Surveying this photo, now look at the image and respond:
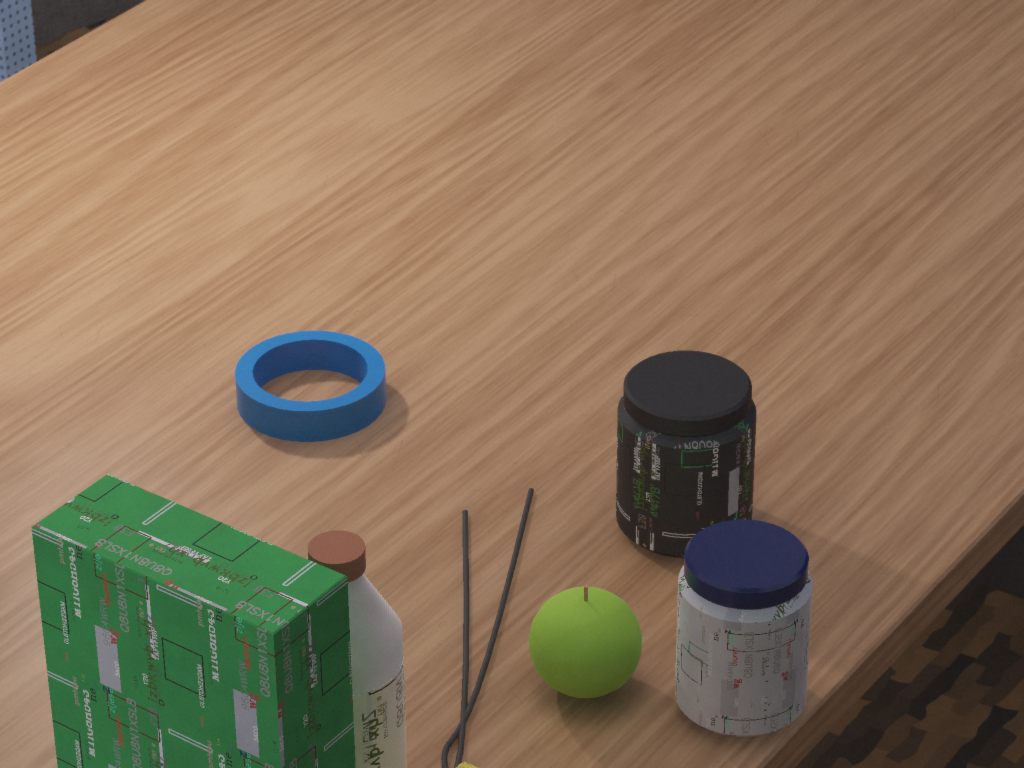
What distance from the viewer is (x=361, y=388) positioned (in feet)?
6.694

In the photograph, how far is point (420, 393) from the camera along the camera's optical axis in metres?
2.079

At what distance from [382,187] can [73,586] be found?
78.8 centimetres

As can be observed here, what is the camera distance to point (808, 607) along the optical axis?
174.5 cm

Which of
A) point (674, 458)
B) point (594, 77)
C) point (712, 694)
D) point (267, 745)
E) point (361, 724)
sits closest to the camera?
point (267, 745)

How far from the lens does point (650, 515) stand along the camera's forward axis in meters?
1.904

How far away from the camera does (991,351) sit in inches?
83.43

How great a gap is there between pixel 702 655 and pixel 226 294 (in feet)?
1.899

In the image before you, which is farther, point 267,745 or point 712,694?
point 712,694

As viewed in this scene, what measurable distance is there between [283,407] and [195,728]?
0.476 metres

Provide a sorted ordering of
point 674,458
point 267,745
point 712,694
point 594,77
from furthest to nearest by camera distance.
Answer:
point 594,77 > point 674,458 > point 712,694 > point 267,745

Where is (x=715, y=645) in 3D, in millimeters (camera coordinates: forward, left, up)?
(1737, -113, -146)

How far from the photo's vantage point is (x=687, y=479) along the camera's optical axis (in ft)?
6.173

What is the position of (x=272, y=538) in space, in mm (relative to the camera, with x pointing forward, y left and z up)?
(1940, 149, -96)

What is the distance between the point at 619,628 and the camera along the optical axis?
5.827ft

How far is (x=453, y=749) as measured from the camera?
5.796 ft

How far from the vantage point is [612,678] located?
1.778 metres

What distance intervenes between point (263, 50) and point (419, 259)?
35.8 cm

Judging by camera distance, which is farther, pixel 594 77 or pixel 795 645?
pixel 594 77

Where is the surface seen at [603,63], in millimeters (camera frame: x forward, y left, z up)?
(2484, -73, 255)

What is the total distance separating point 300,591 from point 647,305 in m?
0.691

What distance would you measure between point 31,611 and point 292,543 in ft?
0.551
